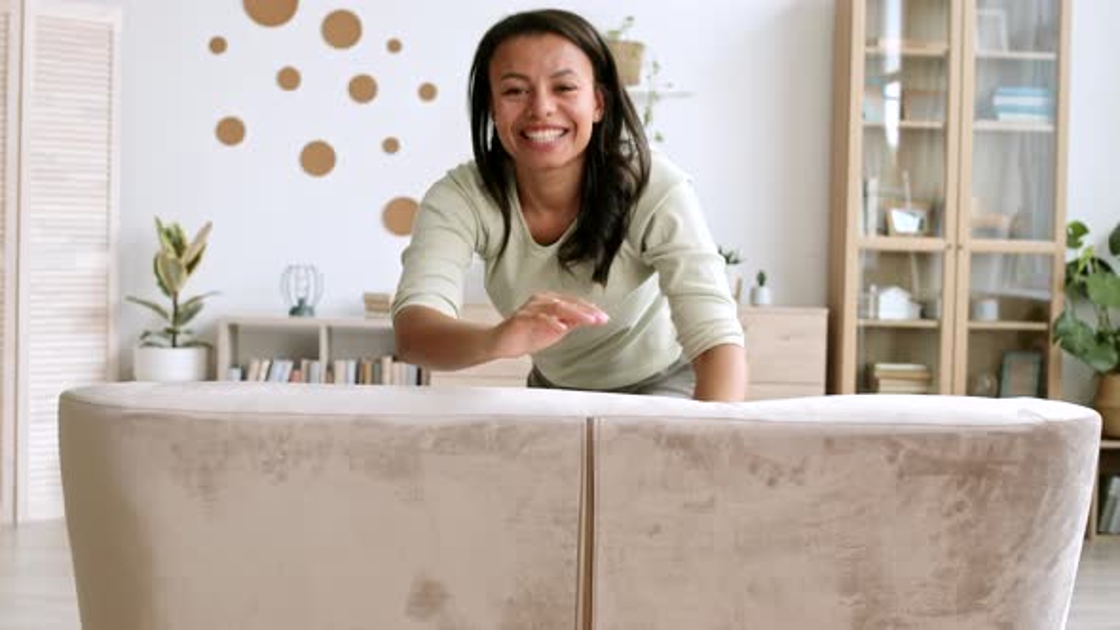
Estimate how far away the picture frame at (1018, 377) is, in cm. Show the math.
Opposite edges: (1020, 350), (1020, 397)
True size ≈ 18.3 cm
Apparent size = 397 - 350 = 47 px
Focal length ≈ 1210 px
Depth = focal length × true size / apparent size = 1210 × 18.3 / 47 = 471.1 cm
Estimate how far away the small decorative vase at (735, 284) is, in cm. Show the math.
Opposite edges: (733, 266), (737, 303)
True size ≈ 14.6 cm
Apparent size = √((737 - 733)² + (303 - 266)²) = 37 px
Depth = focal length × true size / apparent size = 1210 × 14.6 / 37 = 477.5 cm
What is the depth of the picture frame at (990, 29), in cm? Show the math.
Opposite edges: (992, 7), (992, 51)
True size ≈ 16.9 cm
Apparent size = 51 - 7 = 44 px
Depth = focal length × true size / apparent size = 1210 × 16.9 / 44 = 464.8 cm
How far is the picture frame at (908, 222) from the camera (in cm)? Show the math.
Opposite edges: (885, 220), (926, 220)
True size ≈ 16.2 cm
Apparent size = 926 - 885 = 41 px
Depth = focal length × true size / apparent size = 1210 × 16.2 / 41 = 478.1 cm
